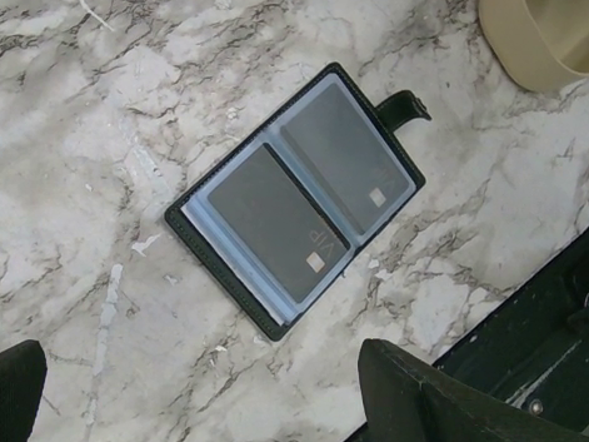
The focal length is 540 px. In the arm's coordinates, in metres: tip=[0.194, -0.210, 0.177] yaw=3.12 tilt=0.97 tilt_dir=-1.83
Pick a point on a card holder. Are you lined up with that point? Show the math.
Card holder: pixel (275, 221)
Going straight down, the gripper lands at: (116, 332)
Offset right in the image ≈ 0.092 m
Offset up in the image ≈ 0.065 m
Image right, in the arm's axes = (cos(yaw), sin(yaw)) = (cos(3.12), sin(3.12)) = (-1.000, 0.022)
Image up, in the arm's axes = (-sin(yaw), cos(yaw)) = (-0.022, -1.000)
Move = offset right × image right + offset up × image up = 0.092 × (-1.000, 0.022) + 0.065 × (-0.022, -1.000) = (-0.093, -0.063) m
New position = tip + move = (0.194, -0.210) + (-0.093, -0.063) = (0.101, -0.273) m
Length of the move = √((-0.093)² + (-0.063)²) = 0.112 m
Lined up (within 0.02 m)? 0.112 ≥ 0.02, so no
